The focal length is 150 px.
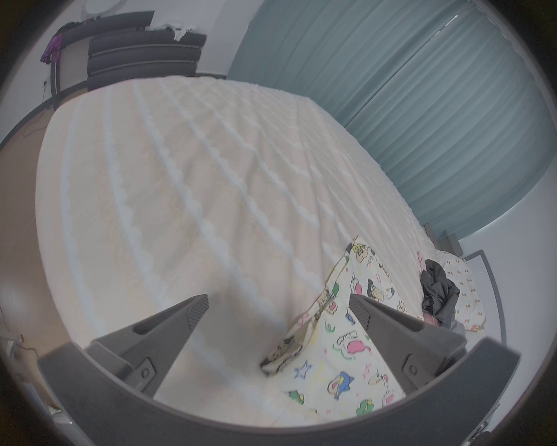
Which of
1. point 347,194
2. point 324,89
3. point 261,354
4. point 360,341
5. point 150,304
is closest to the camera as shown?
point 150,304

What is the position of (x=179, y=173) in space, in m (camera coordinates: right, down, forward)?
(-0.135, -0.068, 0.178)

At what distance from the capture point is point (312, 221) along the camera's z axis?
251mm

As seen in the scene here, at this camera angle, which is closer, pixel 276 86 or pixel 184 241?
pixel 184 241

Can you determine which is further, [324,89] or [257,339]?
[324,89]

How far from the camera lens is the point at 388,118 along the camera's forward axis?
36.33 inches

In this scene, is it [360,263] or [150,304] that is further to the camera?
[360,263]

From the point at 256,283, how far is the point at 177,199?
0.139 meters

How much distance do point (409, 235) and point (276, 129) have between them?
0.766 metres

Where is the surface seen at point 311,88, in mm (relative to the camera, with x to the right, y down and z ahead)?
(320, -1274, 1113)

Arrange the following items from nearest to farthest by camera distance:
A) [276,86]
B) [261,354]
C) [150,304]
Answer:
[150,304] → [261,354] → [276,86]

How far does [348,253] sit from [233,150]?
0.947ft

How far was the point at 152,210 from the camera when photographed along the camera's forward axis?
14.0 centimetres

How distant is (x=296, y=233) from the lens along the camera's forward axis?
9.04 inches

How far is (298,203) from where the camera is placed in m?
0.261

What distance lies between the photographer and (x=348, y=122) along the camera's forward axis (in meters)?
1.132

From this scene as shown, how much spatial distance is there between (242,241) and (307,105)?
96.4cm

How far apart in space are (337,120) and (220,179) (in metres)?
1.456

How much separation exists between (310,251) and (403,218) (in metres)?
0.752

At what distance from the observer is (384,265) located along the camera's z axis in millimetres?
333

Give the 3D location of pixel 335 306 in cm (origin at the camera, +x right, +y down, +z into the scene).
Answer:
(7.9, 11.3, 18.2)

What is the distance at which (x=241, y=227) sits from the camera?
19.0cm

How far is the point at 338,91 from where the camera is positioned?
1.015m
